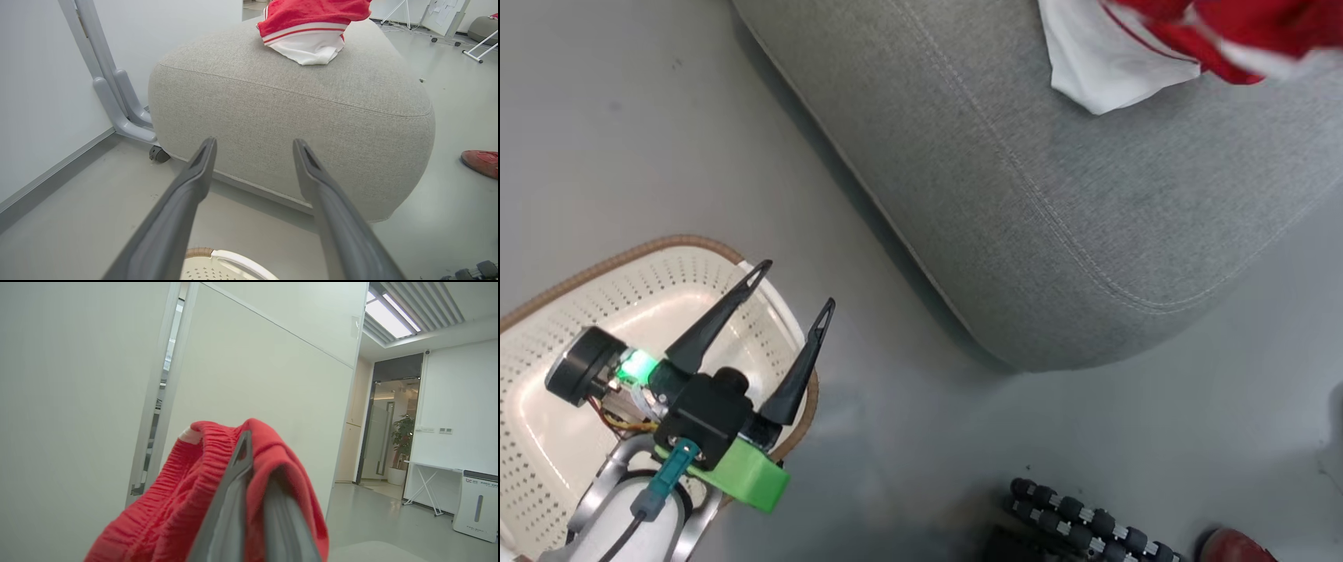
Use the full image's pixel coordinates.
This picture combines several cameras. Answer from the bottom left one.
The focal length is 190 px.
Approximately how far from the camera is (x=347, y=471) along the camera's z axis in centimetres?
343.7

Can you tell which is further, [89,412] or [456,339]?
[456,339]

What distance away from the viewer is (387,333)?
278.3 centimetres

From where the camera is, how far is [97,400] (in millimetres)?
538

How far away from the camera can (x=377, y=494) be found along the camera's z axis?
2.98 m

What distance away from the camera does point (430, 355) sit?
2601 millimetres

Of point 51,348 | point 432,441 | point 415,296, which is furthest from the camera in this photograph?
point 432,441

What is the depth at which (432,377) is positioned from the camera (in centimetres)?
255.2

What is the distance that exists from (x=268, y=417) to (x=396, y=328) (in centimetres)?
297.0

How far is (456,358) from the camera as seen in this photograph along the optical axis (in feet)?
7.66

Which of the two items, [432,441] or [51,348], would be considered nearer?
[51,348]

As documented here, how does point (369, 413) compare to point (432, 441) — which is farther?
point (369, 413)

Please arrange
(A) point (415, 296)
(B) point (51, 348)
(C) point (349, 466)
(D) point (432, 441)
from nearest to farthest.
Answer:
(B) point (51, 348) < (A) point (415, 296) < (D) point (432, 441) < (C) point (349, 466)

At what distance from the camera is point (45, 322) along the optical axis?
0.46m

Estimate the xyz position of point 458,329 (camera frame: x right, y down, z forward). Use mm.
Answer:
(2495, -1088, 2123)

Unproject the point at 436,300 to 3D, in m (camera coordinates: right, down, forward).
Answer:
(2.114, -1.364, 2.028)

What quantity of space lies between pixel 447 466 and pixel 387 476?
5.366 feet

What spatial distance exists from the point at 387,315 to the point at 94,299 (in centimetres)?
316.7

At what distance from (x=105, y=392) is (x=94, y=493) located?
304 mm

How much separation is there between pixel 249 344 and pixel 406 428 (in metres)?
4.00

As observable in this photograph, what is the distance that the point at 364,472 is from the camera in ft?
11.55

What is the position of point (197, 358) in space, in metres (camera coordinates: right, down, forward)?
(-0.173, -0.215, 0.642)

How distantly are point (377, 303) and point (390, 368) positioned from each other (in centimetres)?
149.6
